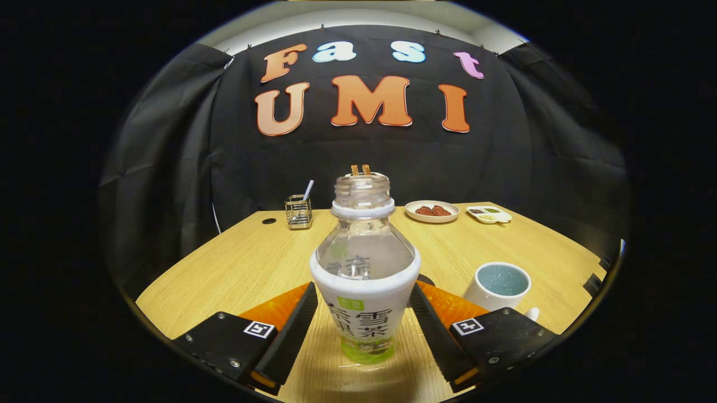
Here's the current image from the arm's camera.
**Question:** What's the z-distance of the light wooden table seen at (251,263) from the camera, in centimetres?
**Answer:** 30.2 cm

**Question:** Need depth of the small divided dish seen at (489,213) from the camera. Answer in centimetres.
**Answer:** 54.0 cm

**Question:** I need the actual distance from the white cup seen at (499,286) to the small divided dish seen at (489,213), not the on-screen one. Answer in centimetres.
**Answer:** 47.3 cm

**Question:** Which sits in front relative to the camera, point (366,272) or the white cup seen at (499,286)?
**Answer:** point (366,272)

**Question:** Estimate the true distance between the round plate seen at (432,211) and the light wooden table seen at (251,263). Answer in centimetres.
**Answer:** 53.6 cm

